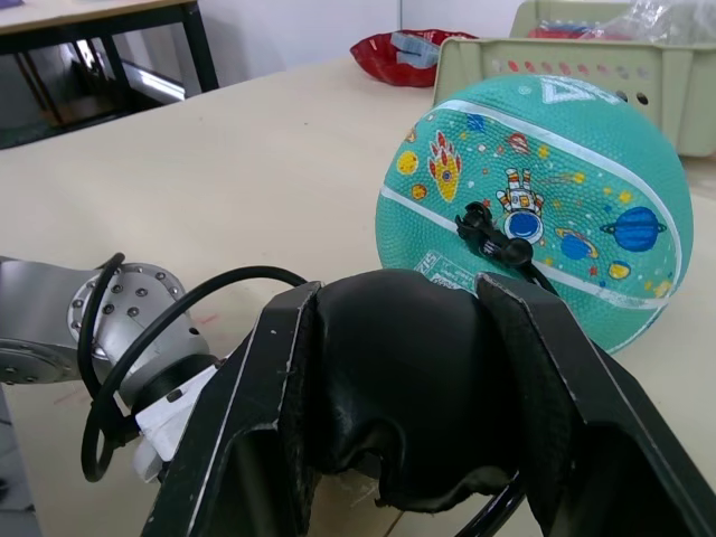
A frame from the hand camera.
Of the two, point [36, 444] and point [283, 313], the farther is point [36, 444].
Point [671, 269] and point [528, 60] differ in depth, and the closer of them is point [671, 269].
Point [373, 75] lies at roughly 713 mm from the camera.
